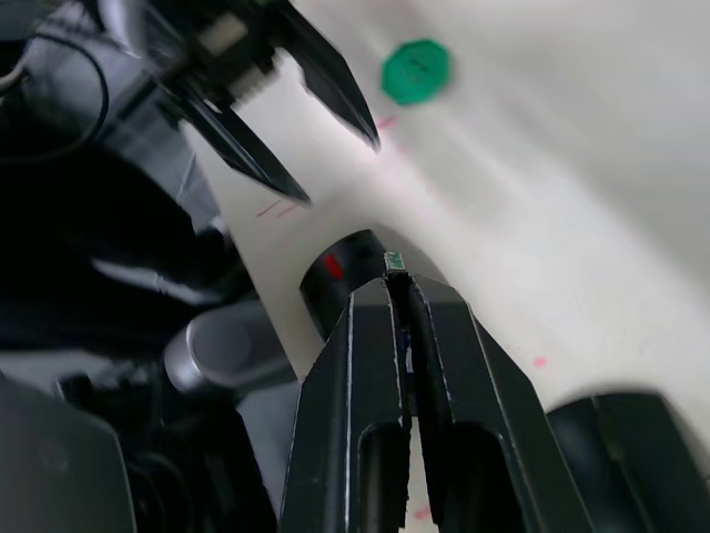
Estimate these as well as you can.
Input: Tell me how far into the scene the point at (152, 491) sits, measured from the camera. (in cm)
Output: About 30.6 cm
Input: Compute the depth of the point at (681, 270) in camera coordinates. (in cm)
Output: About 19.8 cm
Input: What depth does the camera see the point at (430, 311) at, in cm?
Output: About 7.3 cm
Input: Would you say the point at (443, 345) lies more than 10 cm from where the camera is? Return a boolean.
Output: False
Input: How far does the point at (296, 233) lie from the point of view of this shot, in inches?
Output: About 11.1 in
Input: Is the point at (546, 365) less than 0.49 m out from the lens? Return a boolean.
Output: True
